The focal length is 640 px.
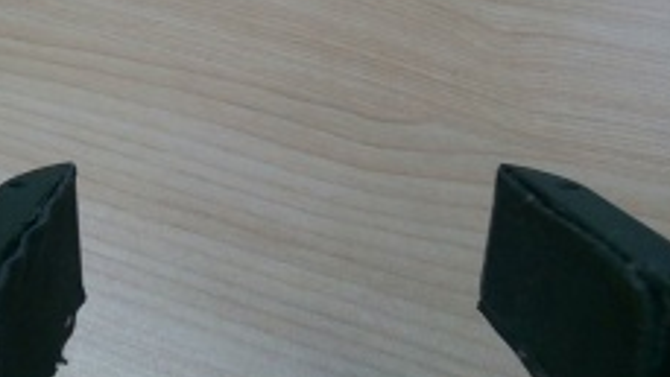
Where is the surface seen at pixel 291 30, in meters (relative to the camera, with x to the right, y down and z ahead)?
(-0.015, -0.052, 0.209)

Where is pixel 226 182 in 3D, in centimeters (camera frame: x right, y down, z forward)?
(-3.0, -0.2, 17.2)

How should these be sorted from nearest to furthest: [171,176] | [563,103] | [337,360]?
[337,360] < [171,176] < [563,103]

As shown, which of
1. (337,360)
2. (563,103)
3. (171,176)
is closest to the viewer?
(337,360)

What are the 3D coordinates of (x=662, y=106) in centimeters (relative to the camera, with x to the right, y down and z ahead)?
(9.3, -2.4, 20.1)

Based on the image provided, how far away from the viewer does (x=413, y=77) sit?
20.1 cm

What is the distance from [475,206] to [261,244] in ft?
0.187

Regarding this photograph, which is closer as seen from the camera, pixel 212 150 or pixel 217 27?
pixel 212 150

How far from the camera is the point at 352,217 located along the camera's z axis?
17.0cm

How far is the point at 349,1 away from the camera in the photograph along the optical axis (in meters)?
0.219

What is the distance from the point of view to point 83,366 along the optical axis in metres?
0.140

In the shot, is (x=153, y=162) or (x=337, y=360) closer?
(x=337, y=360)

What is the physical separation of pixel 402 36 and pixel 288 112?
0.050m

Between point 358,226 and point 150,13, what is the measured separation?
106 mm

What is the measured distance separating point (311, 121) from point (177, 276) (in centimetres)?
6.1

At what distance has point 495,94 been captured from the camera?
0.652 feet

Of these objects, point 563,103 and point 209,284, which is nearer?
point 209,284

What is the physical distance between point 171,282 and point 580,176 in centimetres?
11.2

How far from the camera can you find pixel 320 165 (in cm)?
17.8

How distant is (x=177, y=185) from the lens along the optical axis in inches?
6.69

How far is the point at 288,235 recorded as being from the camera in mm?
165

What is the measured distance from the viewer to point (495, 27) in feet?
0.708

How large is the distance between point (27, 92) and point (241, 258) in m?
0.089
